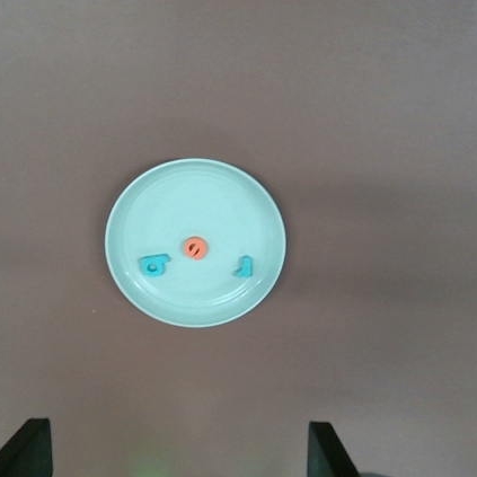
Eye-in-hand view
> how much up/down does the arm need to go, in the gripper frame, to face the plate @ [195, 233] straight on
A: up by 6.4 cm B: down by 6.4 cm
A
> how far in front of the tool tip is the plate, along the approach
A: 16.9 cm B: 34.2 cm
B
